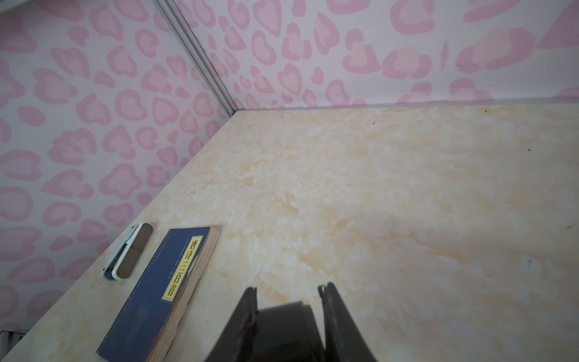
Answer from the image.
Q: Say the depth of the spot at (415, 281). Answer in centimetres.
A: Its depth is about 19.9 centimeters.
Q: distance from camera to the spot at (167, 64) in centimetres?
A: It's about 56.3 centimeters away.
Q: Checking: how far is the spot at (160, 350) from my camera right now in centimetres?
A: It's 24.8 centimeters away.
Q: How far away from the viewer does the spot at (102, 233) sit in centimetres?
A: Depth: 52.8 centimeters.
Q: How far is the spot at (284, 118) located from the spot at (276, 46) in centimetres?
A: About 14.7 centimeters apart.
